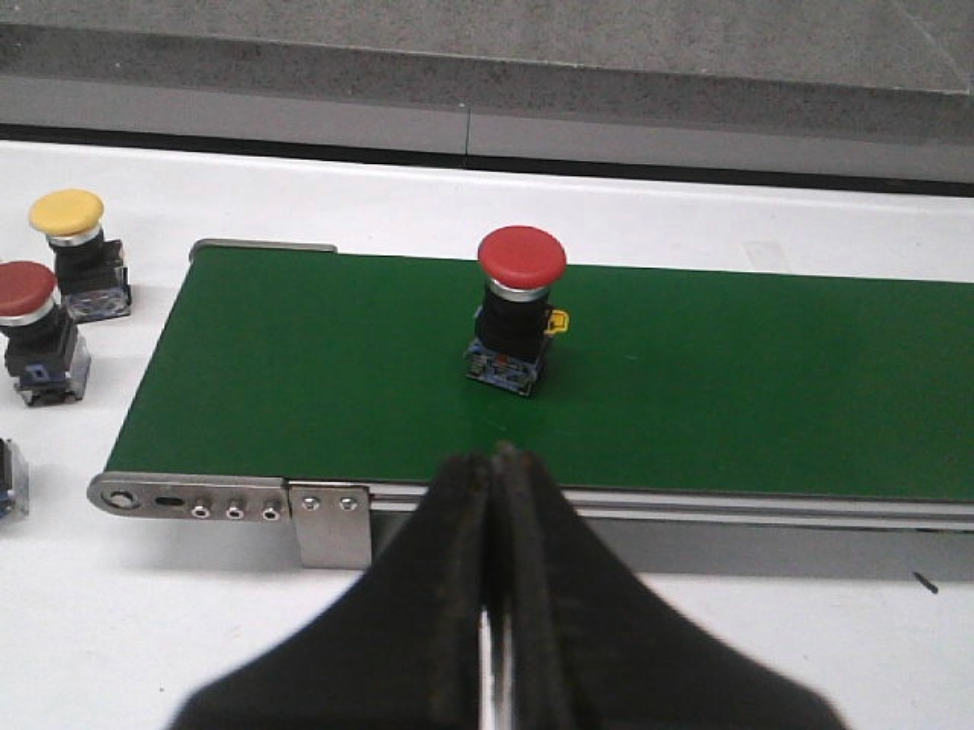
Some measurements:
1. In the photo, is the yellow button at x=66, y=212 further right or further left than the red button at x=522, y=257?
left
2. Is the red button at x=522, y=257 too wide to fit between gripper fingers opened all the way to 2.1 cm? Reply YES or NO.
YES
